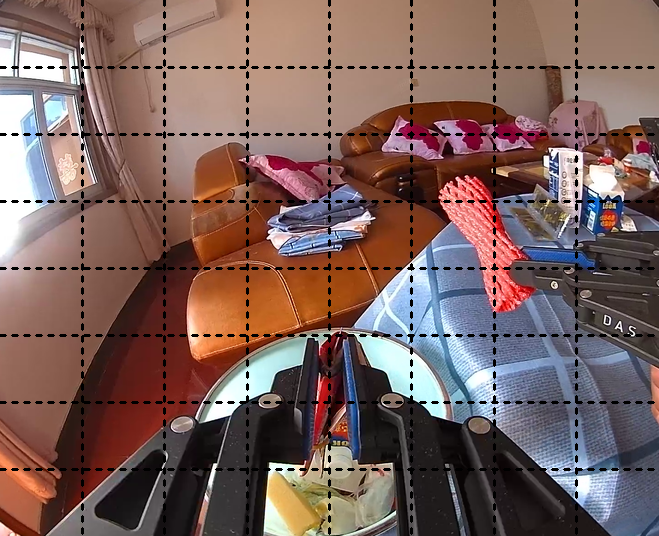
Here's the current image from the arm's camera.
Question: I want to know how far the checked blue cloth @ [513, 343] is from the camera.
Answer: ~0.2 m.

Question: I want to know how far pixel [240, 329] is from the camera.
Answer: ~0.8 m.

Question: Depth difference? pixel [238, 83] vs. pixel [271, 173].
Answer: ~0.6 m.

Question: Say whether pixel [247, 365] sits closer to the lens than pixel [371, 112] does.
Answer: Yep.

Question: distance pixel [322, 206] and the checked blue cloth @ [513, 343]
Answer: ~1.0 m.

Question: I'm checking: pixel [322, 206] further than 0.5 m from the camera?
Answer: Yep.

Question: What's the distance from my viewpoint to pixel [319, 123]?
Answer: ~2.4 m.

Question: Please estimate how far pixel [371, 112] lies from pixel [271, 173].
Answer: ~1.6 m.

